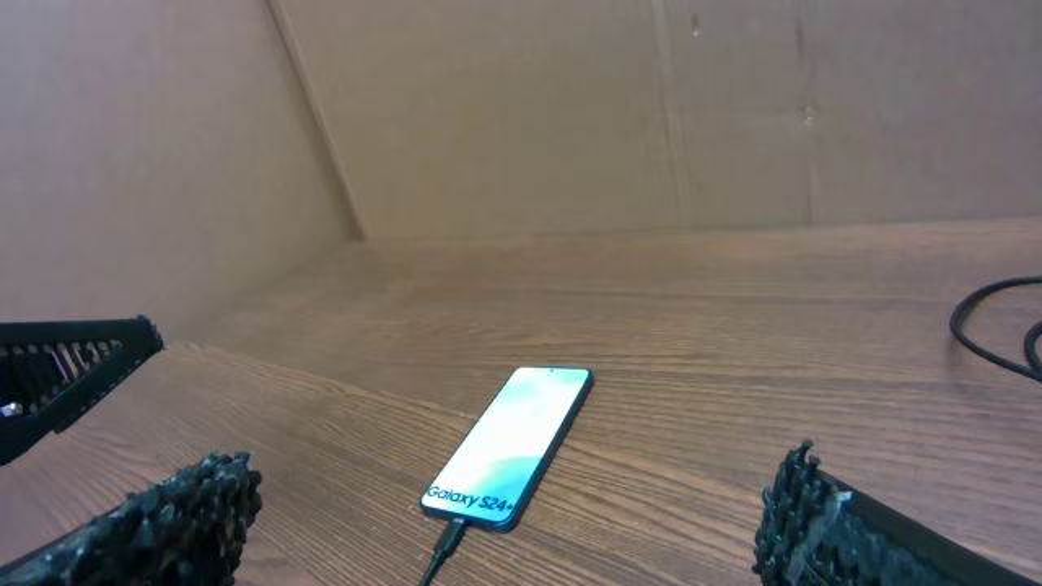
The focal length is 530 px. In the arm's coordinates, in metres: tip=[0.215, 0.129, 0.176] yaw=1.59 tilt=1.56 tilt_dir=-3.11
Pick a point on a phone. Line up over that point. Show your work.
Phone: pixel (482, 487)
Where the gripper would land: below the image
Offset right in the image ~ -0.078 m
Offset up in the image ~ 0.192 m
Image right, in the arm's axes = (cos(yaw), sin(yaw)) = (cos(1.59), sin(1.59)) = (-0.019, 1.000)
Image up, in the arm's axes = (-sin(yaw), cos(yaw)) = (-1.000, -0.019)
Move = offset right * image right + offset up * image up = -0.078 * (-0.019, 1.000) + 0.192 * (-1.000, -0.019) = (-0.191, -0.082) m
Goal = tip + move = (0.215, 0.129) + (-0.191, -0.082) = (0.024, 0.047) m
Length of the move = sqrt((-0.191)**2 + (-0.082)**2) = 0.208 m
Lined up to begin with (within 0.02 m)? 0.208 >= 0.02, so no
